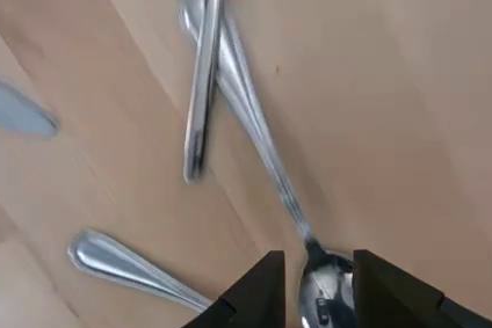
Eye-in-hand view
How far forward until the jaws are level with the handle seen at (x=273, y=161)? about 6.8 cm
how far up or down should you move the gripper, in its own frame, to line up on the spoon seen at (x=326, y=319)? down by 5.6 cm
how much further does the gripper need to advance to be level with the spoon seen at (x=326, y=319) about 5.3 cm
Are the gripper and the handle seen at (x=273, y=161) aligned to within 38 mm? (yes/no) yes
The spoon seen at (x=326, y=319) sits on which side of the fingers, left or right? right
